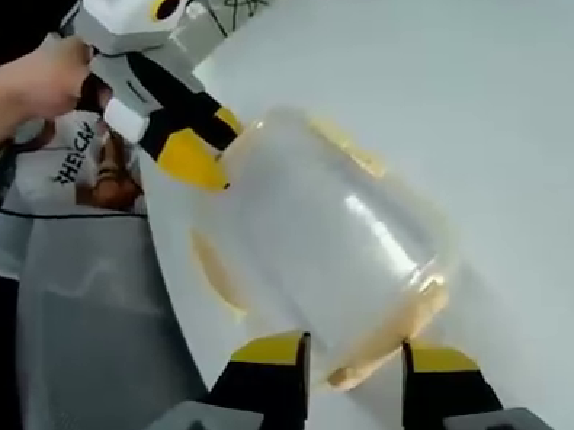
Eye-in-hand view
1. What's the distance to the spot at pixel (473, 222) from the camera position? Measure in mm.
about 175 millimeters
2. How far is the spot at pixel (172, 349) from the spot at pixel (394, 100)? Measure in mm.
about 356 millimeters
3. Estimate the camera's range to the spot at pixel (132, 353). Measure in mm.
about 286 millimeters
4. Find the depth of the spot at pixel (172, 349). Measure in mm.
about 318 millimeters
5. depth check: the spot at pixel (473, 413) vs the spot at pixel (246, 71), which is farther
the spot at pixel (246, 71)
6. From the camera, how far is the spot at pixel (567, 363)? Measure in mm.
about 104 millimeters
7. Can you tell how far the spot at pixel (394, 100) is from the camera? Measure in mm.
about 256 millimeters
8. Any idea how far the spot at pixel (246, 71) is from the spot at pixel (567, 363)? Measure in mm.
about 521 millimeters
